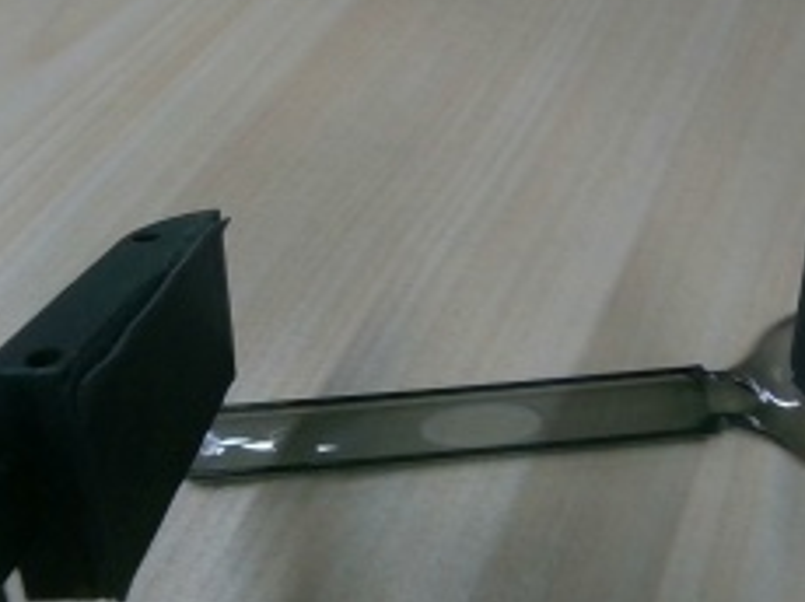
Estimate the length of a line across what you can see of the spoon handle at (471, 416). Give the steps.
Actual size: about 1.1 cm
Edges: (469, 386), (475, 452)
Size in the image = sqrt((475 - 469)^2 + (452 - 386)^2) = 66 px
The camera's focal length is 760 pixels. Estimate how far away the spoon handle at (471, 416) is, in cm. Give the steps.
Distance from the camera = focal length * actual size / size in the image = 760 * 1.1 / 66 = 12.7 cm
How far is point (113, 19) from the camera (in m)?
0.18
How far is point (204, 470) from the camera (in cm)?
11.9
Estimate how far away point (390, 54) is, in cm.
17.1
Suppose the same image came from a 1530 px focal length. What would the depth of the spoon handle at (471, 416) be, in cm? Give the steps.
Distance from the camera = focal length * actual size / size in the image = 1530 * 1.1 / 66 = 25.5 cm
